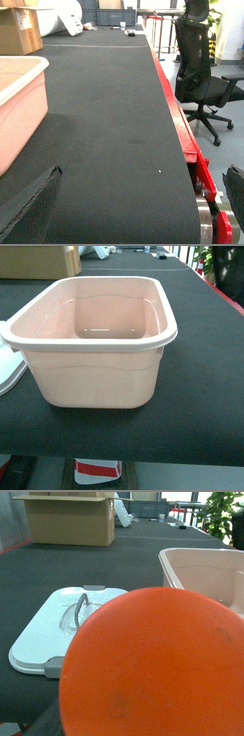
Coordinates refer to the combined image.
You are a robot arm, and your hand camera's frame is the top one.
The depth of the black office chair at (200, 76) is 158.7 cm.
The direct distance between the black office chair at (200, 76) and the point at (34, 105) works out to 142.7 cm.
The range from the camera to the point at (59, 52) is 127.4 cm.
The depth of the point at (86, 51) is 129.7 cm.
